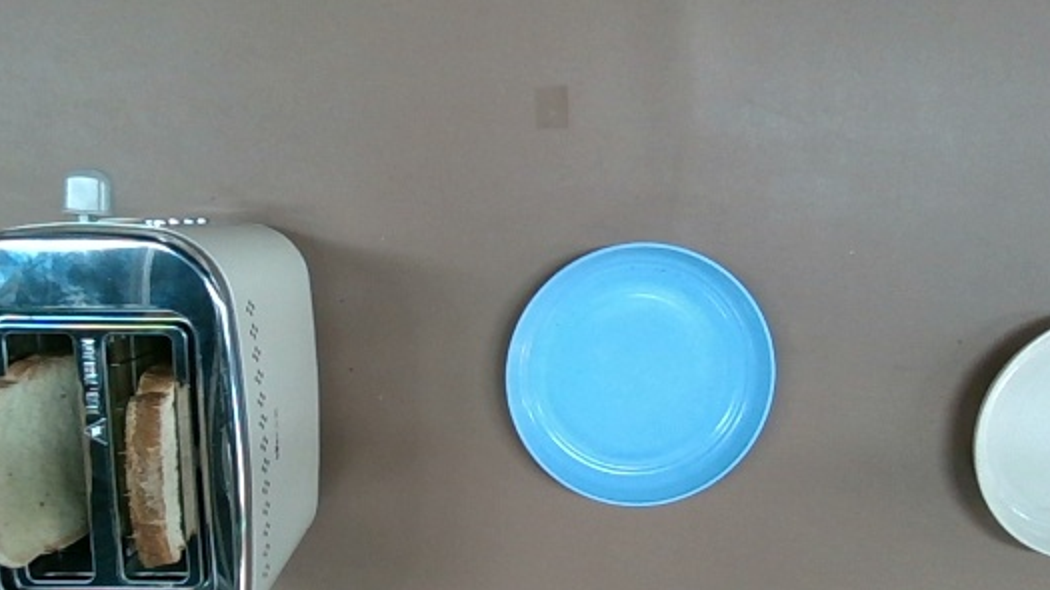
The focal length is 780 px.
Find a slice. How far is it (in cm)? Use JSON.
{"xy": [17, 457], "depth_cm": 39.0}
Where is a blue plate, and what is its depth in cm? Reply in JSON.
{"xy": [643, 351], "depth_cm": 58.4}
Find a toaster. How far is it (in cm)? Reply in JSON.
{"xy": [199, 297], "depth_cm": 39.8}
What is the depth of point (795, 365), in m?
0.59
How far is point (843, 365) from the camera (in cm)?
59.4
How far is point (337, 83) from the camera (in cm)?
55.4
